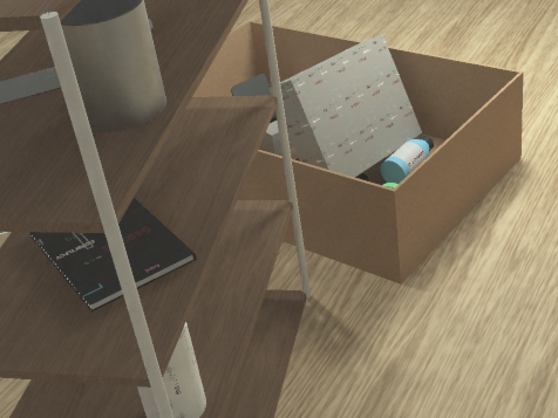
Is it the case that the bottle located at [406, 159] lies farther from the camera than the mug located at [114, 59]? yes
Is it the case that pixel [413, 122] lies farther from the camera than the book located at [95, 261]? yes
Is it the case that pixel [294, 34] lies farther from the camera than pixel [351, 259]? yes
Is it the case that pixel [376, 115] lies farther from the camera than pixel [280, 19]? no
